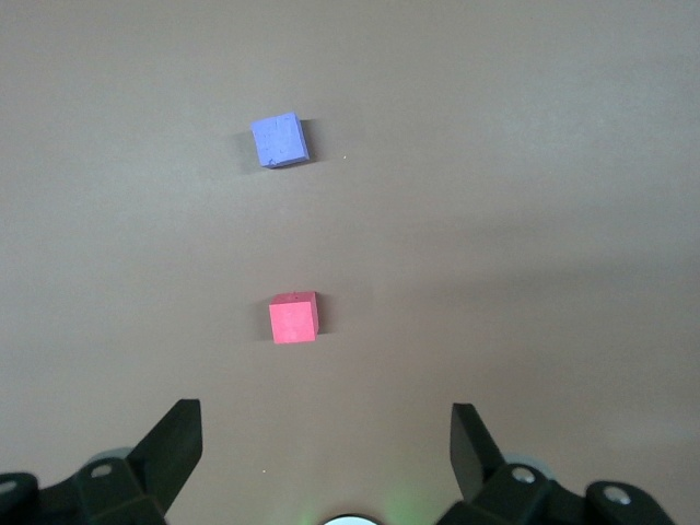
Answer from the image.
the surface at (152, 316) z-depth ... 671 mm
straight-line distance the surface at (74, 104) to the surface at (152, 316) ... 333 mm
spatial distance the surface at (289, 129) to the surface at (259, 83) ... 105 mm
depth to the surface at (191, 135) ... 620 mm
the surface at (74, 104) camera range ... 614 mm
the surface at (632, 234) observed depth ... 638 mm
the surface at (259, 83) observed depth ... 606 mm
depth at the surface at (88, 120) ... 618 mm
